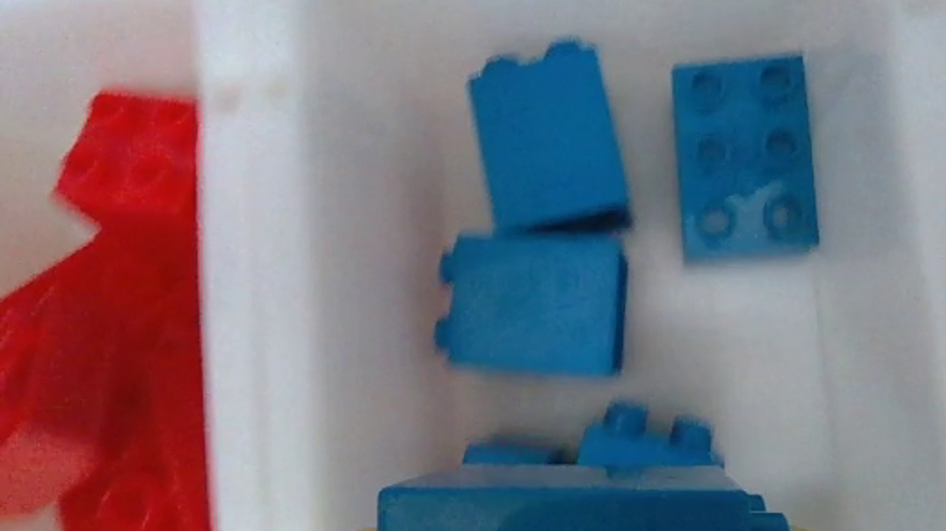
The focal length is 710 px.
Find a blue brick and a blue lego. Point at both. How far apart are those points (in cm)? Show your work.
Blue brick: at (537, 301), depth ~ 16.2 cm
Blue lego: at (738, 111), depth ~ 16.9 cm
Gap across the image ~ 6.6 cm
Depth gap = 16.9 - 16.2 = 0.7 cm
Distance = sqrt(gap across the image**2 + depth gap**2) = sqrt(6.6**2 + 0.7**2) = 6.6 cm
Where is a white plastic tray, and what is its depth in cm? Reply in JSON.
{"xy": [328, 20], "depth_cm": 13.5}
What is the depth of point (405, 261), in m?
0.166
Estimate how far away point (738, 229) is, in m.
0.169
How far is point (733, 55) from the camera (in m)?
0.179
